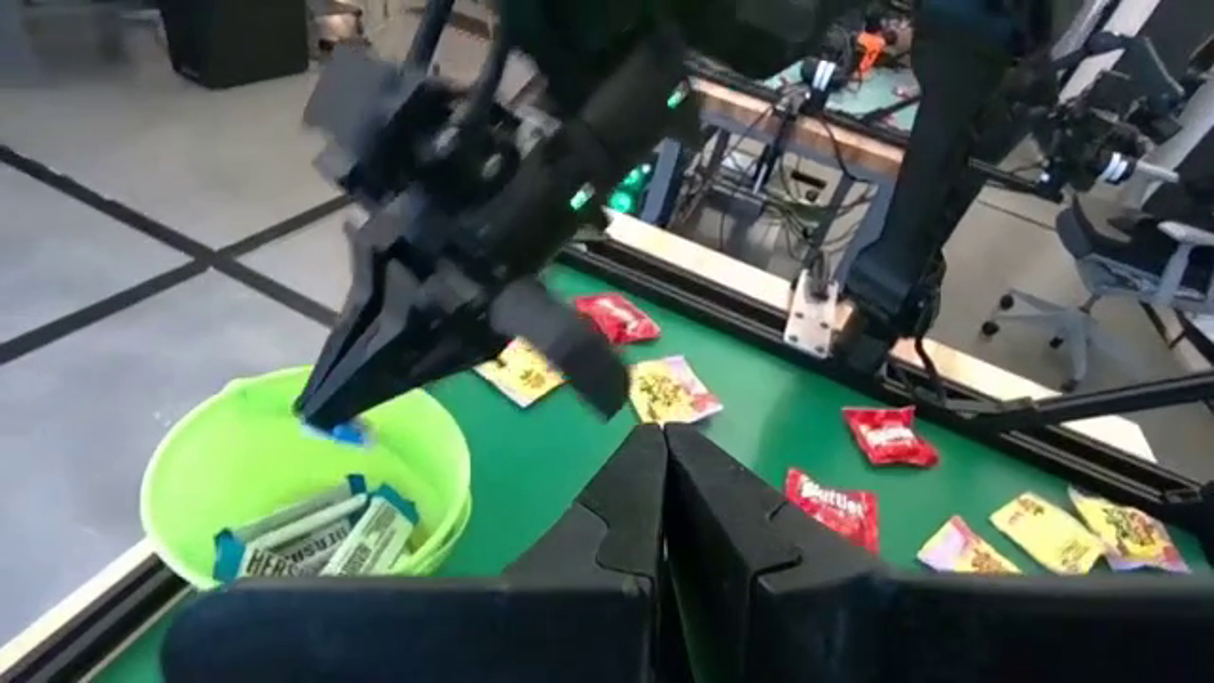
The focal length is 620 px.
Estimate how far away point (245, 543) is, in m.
0.313
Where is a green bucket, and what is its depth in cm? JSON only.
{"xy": [241, 461], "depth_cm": 34.6}
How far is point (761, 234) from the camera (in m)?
2.777
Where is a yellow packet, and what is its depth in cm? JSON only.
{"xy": [1048, 532], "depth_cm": 54.1}
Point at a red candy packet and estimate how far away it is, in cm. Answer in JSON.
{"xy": [841, 509], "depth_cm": 50.9}
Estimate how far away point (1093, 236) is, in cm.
230.6
